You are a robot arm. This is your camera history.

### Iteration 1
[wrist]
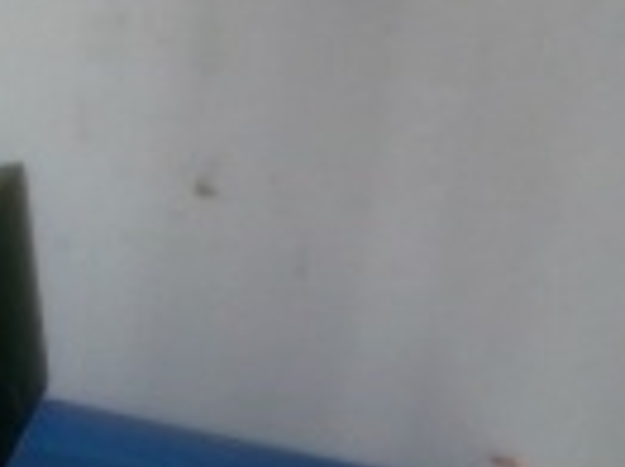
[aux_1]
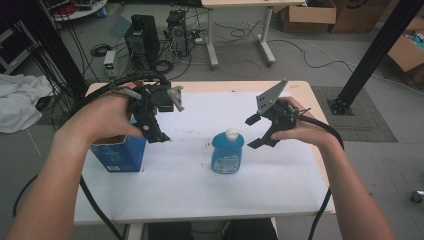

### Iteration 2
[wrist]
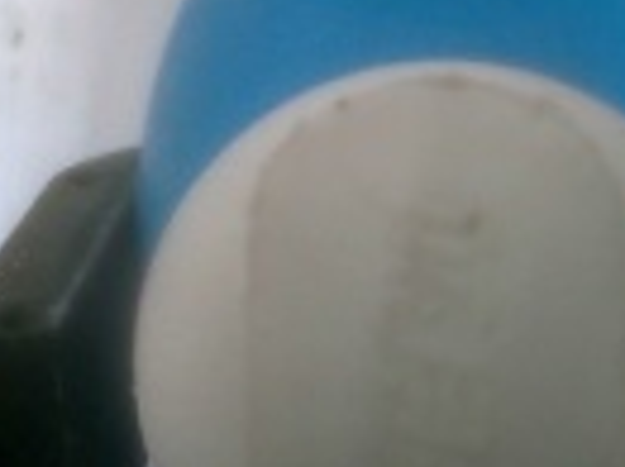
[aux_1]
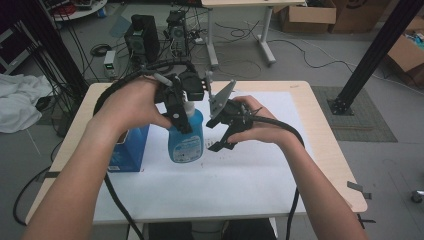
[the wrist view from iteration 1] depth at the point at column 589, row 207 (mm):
321
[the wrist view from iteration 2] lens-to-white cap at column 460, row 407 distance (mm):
64
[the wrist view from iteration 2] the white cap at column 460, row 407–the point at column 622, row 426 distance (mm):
10
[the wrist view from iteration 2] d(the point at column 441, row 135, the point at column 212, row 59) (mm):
24
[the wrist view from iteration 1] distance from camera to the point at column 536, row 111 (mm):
321
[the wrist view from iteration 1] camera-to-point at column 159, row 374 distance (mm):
368
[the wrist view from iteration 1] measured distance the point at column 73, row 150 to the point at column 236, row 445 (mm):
117
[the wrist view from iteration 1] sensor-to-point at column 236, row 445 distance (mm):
358
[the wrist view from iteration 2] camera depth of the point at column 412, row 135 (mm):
63
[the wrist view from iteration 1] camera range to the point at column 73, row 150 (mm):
364
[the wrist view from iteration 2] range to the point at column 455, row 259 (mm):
63
